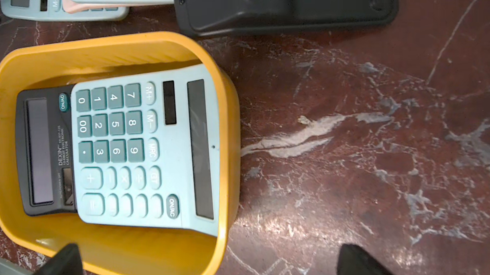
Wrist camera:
Which half of the frame is the worse place to drop a tool that must not touch the light blue calculator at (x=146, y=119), left or right? Answer: left
If the image were mistakenly rotated 180 degrees, which side of centre would the shallow yellow-orange plastic storage box at (x=165, y=261) land on, left or right? Answer: right
Say someone nudges the light blue calculator straight toward the middle of the picture. Would it slide right or left? Answer: right
